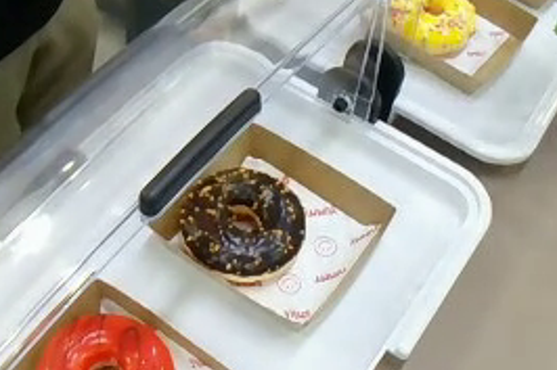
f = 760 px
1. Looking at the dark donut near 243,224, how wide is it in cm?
approx. 9.1 cm
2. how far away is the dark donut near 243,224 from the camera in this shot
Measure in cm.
approx. 55.1 cm
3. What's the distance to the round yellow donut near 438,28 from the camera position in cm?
approx. 70.2 cm
